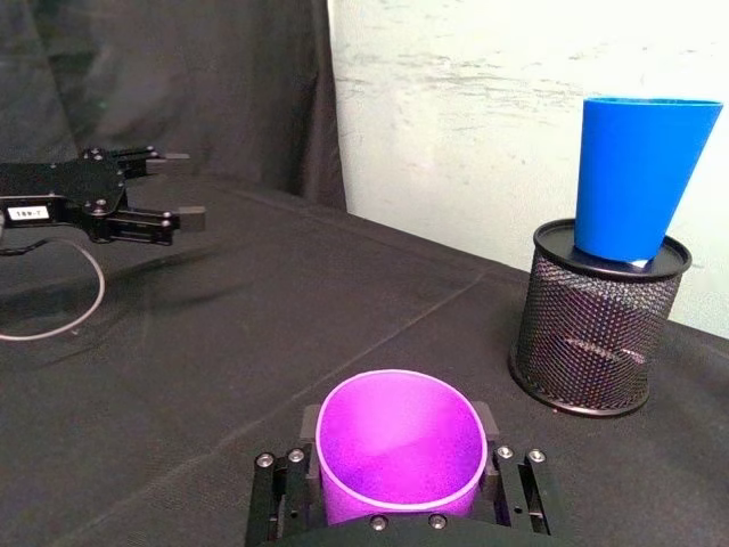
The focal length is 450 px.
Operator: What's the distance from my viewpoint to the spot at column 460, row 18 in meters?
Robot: Approximately 0.703 m.
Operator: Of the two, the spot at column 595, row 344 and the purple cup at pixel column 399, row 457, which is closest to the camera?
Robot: The purple cup at pixel column 399, row 457.
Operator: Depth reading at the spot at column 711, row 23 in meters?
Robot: Approximately 0.490 m.
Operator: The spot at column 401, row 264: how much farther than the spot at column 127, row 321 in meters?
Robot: Approximately 0.099 m.
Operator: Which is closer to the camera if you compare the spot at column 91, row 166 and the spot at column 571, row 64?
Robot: The spot at column 91, row 166.
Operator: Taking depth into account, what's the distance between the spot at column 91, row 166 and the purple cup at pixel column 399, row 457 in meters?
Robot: Approximately 0.305 m.
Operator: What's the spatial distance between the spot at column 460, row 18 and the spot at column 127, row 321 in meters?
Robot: Approximately 0.655 m.
